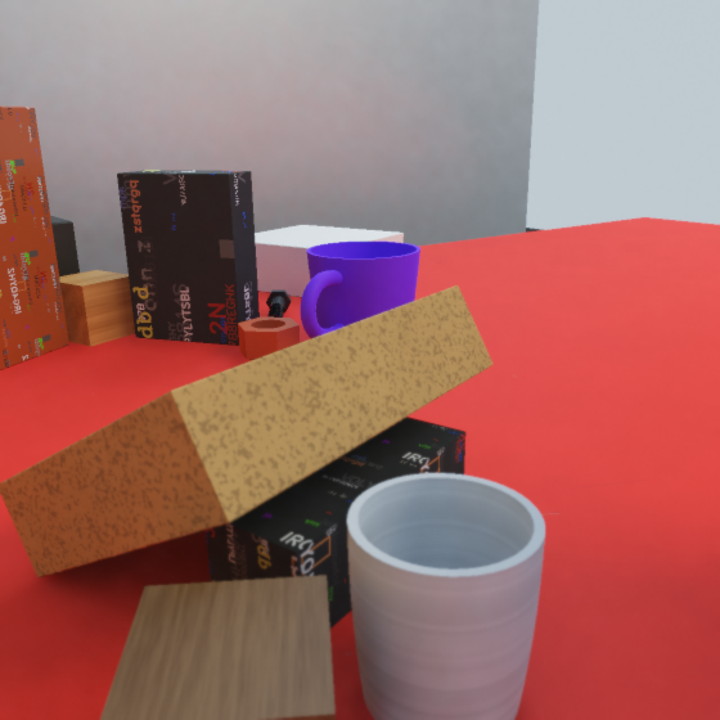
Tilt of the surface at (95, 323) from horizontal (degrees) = 90
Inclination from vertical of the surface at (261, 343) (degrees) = 0
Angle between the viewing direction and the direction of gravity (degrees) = 72
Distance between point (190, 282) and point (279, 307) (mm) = 81
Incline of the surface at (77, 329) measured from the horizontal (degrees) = 90
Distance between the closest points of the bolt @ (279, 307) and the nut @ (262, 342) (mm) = 28
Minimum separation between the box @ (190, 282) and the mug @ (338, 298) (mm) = 43
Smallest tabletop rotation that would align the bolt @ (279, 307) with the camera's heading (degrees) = 3
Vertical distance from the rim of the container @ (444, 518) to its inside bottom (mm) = 50
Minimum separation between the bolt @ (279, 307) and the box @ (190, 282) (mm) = 5
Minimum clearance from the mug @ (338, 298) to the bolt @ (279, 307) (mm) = 33
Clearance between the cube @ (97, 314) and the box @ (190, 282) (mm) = 6
